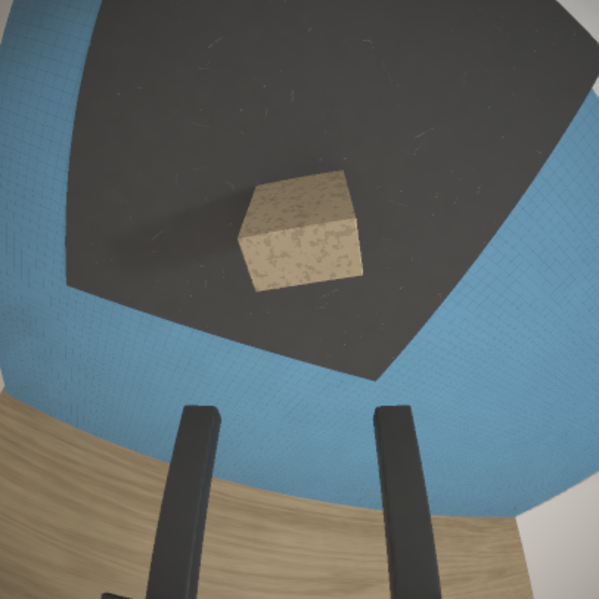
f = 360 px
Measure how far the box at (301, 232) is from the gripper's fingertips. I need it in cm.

9.6

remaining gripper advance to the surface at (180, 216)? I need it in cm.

17.5

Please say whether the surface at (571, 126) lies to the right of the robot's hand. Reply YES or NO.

YES.

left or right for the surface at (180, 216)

left

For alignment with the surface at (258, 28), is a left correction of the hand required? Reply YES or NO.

YES.

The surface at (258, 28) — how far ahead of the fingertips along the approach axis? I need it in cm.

17.7

